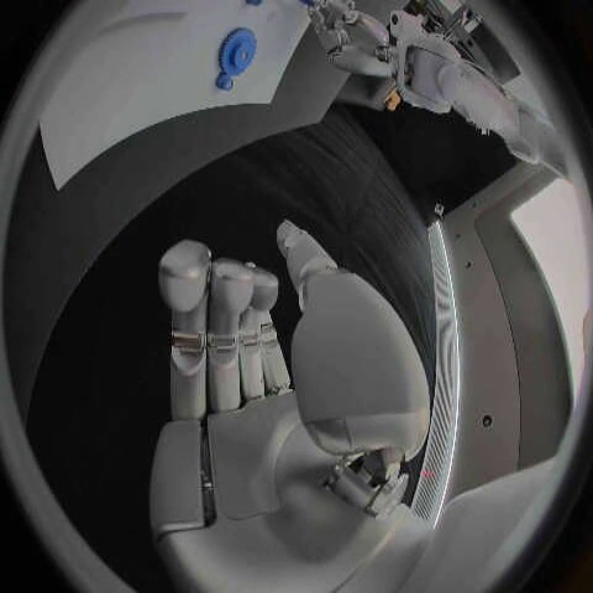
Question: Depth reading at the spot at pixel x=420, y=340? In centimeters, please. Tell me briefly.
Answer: The spot at pixel x=420, y=340 sits about 118.1 cm away.

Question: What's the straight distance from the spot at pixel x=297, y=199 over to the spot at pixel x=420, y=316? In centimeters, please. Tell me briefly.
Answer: Approximately 136.5 cm.

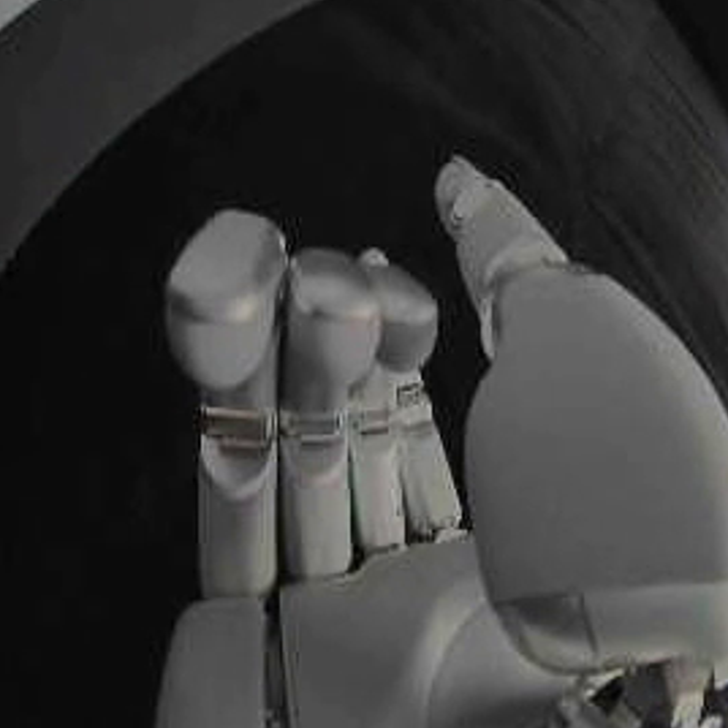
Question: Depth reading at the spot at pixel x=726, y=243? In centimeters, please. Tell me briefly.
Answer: The spot at pixel x=726, y=243 sits about 104.4 cm away.

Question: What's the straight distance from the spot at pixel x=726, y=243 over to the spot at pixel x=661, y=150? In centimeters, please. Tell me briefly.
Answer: Approximately 54.5 cm.

